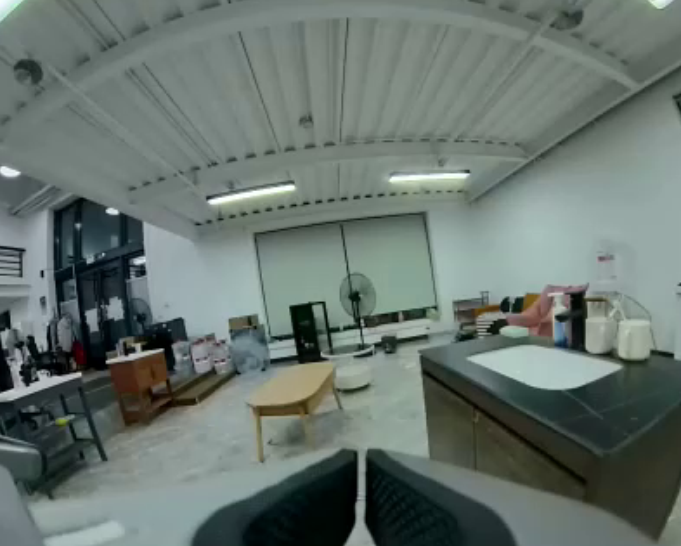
Q1. Depth-wise, the spot at column 567, row 208 or the spot at column 186, row 371: which comes first?
A1. The spot at column 567, row 208.

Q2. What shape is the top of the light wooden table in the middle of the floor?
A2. Elongated with rounded ends

Q3. From this vantage point, how far off is the spot at column 220, row 427 in feet?
A3. 6.8 feet.

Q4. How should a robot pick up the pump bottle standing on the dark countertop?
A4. Grip it gently around the body, keep it upright, and avoid pressing the pump.

Q5. Depth to the spot at column 319, row 97, please. In feet, please.
A5. 7.5 feet.

Q6. Which object lies further away from the lens, the cabinet @ column 577, row 406 or the spot at column 285, row 255?
A6. The spot at column 285, row 255.

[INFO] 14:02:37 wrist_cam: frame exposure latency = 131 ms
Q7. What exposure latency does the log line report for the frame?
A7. The log line reports a frame exposure latency of 131 ms.

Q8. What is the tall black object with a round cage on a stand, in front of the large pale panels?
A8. It is a pedestal fan.

